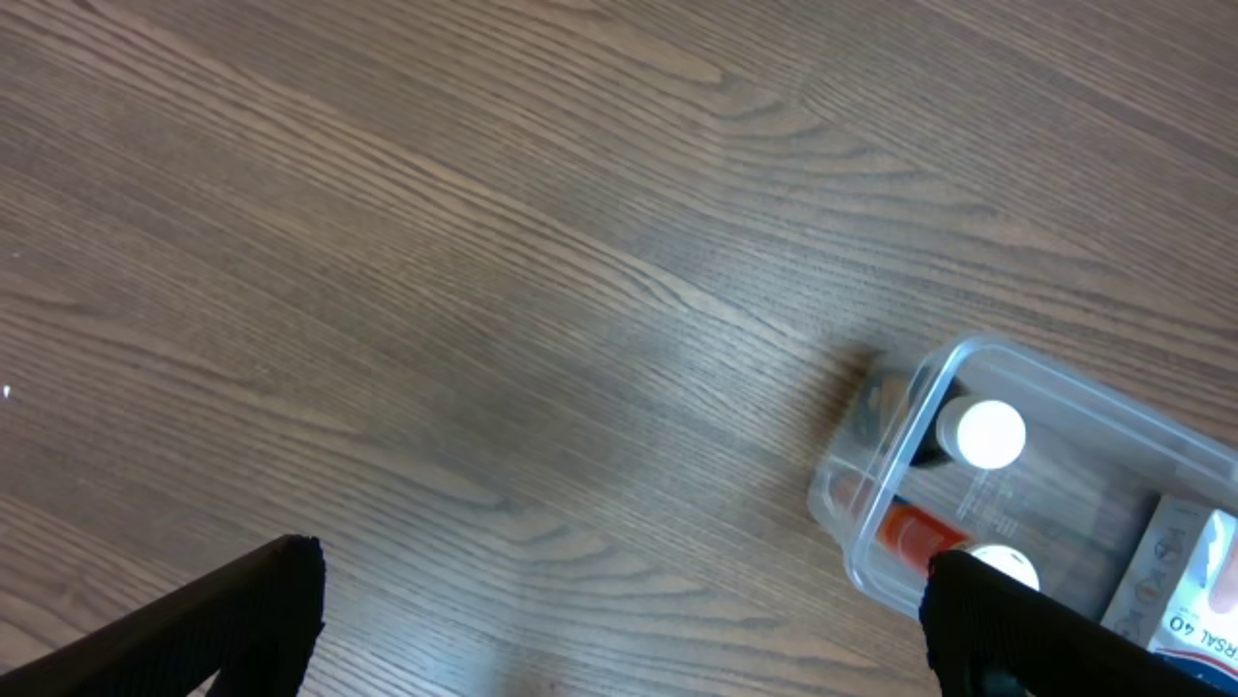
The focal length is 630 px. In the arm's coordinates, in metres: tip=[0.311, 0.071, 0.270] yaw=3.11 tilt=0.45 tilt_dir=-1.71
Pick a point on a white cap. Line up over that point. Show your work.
White cap: at (981, 428)
Where the gripper would land: (596, 402)
Offset right in the picture ~ 0.161 m
Offset up in the picture ~ 0.000 m
Picture right, in the arm's axes = (cos(yaw), sin(yaw)) = (cos(3.11), sin(3.11)) = (-1.000, 0.032)
Picture up, in the arm's axes = (-sin(yaw), cos(yaw)) = (-0.032, -1.000)
Move = offset right * picture right + offset up * picture up = 0.161 * (-1.000, 0.032) + 0.000 * (-0.032, -1.000) = (-0.161, 0.005) m
Goal = tip + move = (0.311, 0.071) + (-0.161, 0.005) = (0.150, 0.076) m
Length of the move = sqrt((-0.161)**2 + 0.005**2) = 0.161 m
Lined up already (within 0.02 m)? 0.161 >= 0.02, so no
